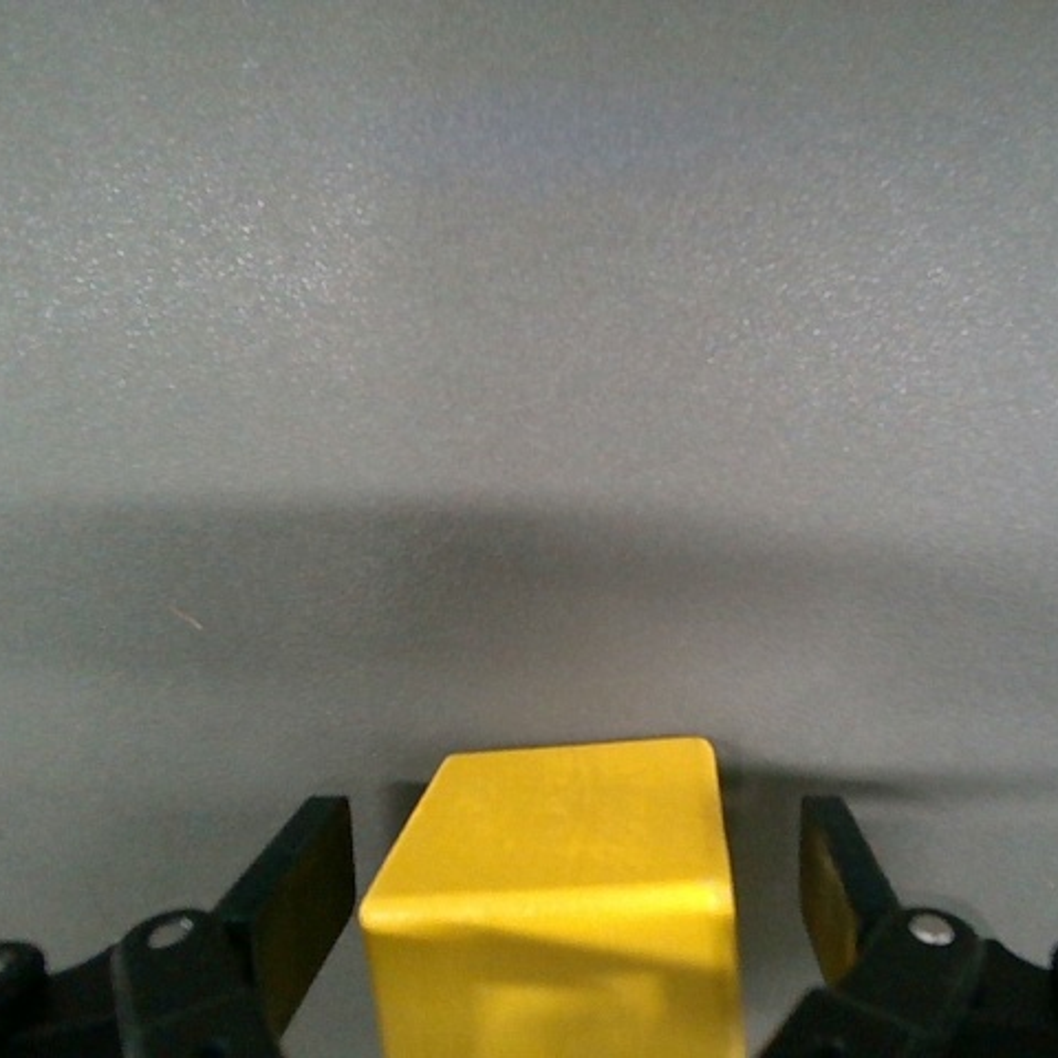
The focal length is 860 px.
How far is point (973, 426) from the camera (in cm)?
14.7
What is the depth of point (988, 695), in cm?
15.3
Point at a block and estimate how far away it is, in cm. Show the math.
Pixel: (547, 913)
Edges: (360, 918), (731, 896)
Apparent span = sqrt((731 - 360)^2 + (918 - 896)^2) = 372 px
Actual span ≈ 4.6 cm
Depth = focal length * actual span / apparent span = 860 * 4.6 / 372 = 10.6 cm
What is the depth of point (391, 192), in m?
0.14
